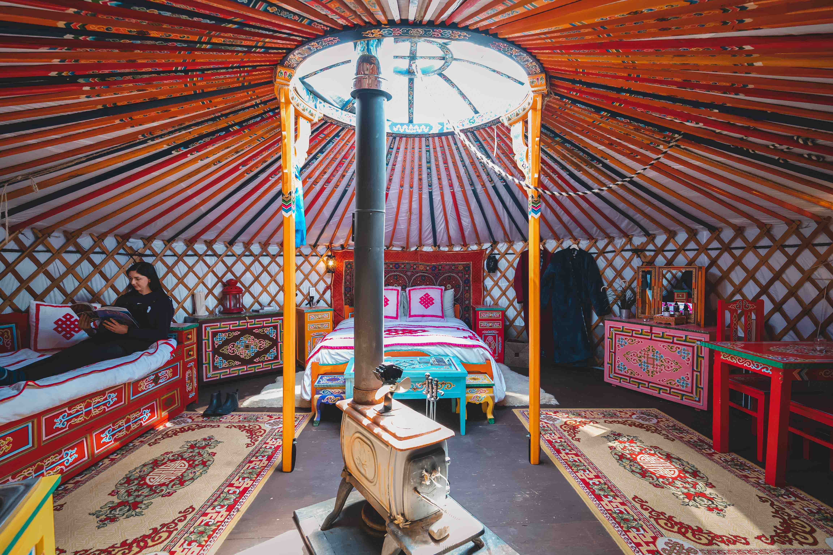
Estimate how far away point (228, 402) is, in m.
3.17
